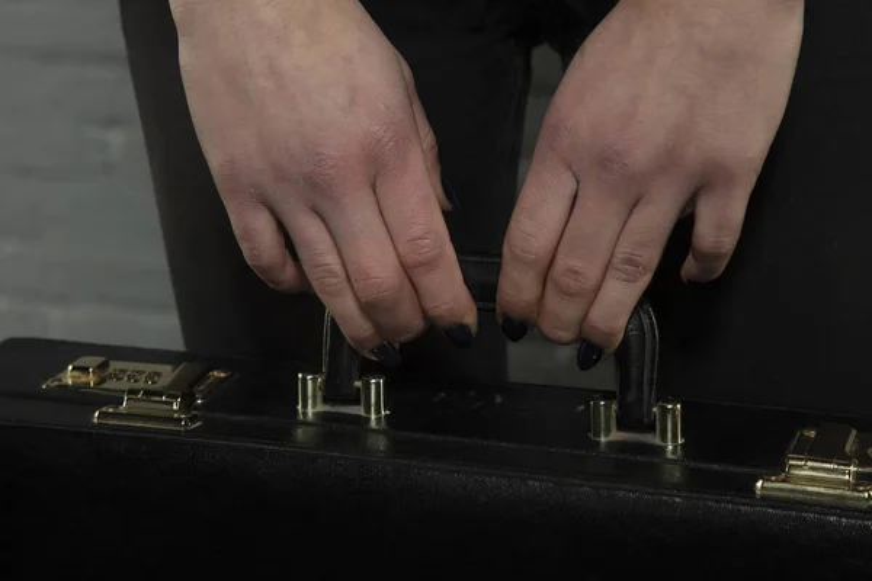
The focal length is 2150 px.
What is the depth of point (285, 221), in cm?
79.5
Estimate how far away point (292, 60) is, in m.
0.77
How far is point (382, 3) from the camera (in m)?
0.95
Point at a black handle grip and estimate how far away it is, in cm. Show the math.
Pixel: (486, 298)
Opposite edges: (326, 333), (657, 356)
Size in pixels = √((657 - 326)² + (356 - 333)²) = 332 px
Real size ≈ 12.4 cm
Depth = focal length · real size / size in pixels = 2150 · 12.4 / 332 = 80.3 cm
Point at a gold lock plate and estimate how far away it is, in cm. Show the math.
Pixel: (143, 391)
Opposite edges: (45, 382), (208, 397)
Size in pixels = √((208 - 45)² + (397 - 382)²) = 164 px
Real size ≈ 6.6 cm
Depth = focal length · real size / size in pixels = 2150 · 6.6 / 164 = 86.5 cm
